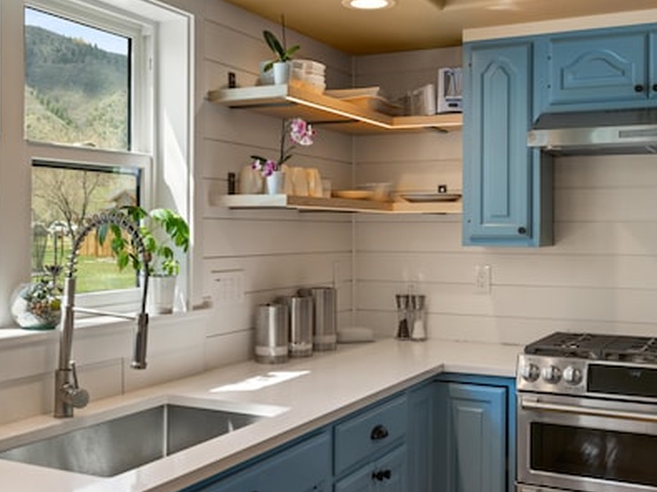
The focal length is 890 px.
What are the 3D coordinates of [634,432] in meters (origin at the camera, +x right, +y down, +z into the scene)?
(1.02, 0.62, 3.03)

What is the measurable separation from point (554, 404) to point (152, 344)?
1.40 metres

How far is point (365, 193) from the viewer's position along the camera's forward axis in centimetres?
360

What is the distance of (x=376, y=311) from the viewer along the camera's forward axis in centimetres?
413

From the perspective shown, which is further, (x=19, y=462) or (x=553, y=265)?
(x=553, y=265)

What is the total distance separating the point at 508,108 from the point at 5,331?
6.90ft

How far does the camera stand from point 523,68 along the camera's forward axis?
11.5ft

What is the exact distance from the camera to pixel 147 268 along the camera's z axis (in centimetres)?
247

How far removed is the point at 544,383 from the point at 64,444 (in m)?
1.67

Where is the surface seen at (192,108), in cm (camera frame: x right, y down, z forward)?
(-46, -46, 299)

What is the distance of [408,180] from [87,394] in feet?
6.88

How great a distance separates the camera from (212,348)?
10.2 ft

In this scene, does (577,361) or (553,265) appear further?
(553,265)

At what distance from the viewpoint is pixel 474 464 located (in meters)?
3.32

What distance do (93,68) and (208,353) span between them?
3.38 ft

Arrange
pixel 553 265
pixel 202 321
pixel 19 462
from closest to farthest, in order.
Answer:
pixel 19 462 < pixel 202 321 < pixel 553 265

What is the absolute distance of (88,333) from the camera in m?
2.50

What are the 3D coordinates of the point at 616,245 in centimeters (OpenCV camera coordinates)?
(115, 0, 365)

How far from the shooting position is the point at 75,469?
230 centimetres

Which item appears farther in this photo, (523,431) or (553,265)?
(553,265)

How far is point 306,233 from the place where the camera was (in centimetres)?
376

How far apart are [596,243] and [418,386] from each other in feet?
3.45

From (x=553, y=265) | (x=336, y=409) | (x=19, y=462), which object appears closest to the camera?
(x=19, y=462)
